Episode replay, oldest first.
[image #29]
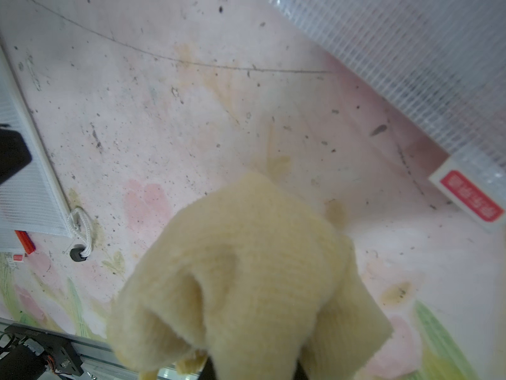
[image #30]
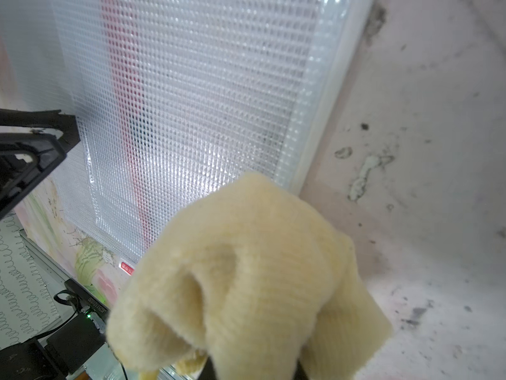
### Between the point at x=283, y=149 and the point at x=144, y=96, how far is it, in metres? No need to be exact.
0.09

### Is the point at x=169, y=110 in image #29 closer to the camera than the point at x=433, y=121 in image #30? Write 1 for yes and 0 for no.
0

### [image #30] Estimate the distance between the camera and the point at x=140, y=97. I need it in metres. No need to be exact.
0.13

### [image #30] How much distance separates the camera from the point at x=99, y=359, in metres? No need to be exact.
0.33

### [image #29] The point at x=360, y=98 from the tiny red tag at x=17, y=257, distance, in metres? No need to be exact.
0.42

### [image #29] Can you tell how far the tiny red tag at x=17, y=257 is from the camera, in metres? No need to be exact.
0.27

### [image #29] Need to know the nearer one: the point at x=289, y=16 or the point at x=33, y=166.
point at x=289, y=16

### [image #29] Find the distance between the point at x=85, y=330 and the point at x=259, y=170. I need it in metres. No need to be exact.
0.36

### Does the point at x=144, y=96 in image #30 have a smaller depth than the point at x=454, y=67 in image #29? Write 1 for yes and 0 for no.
0

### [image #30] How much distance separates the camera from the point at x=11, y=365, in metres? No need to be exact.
0.27

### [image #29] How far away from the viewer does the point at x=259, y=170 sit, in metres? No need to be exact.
0.13

